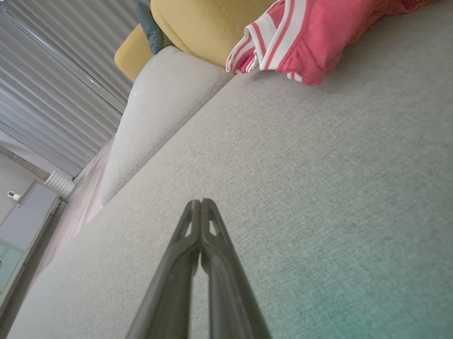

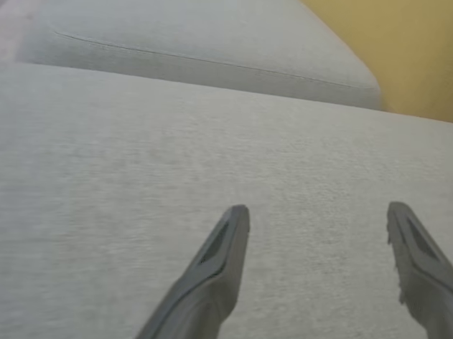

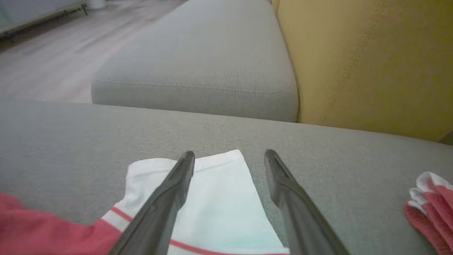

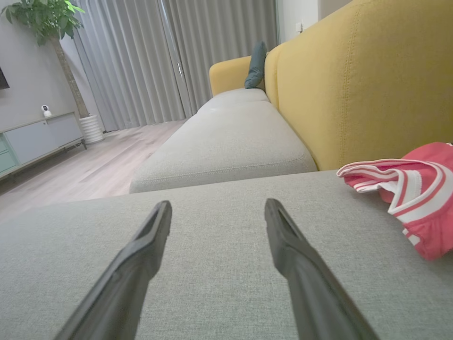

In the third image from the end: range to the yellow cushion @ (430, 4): 56.0 centimeters.
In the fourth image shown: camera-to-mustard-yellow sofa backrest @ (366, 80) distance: 48.7 centimeters.
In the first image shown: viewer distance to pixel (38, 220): 233.0 centimeters.
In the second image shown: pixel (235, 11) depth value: 60.9 centimeters.
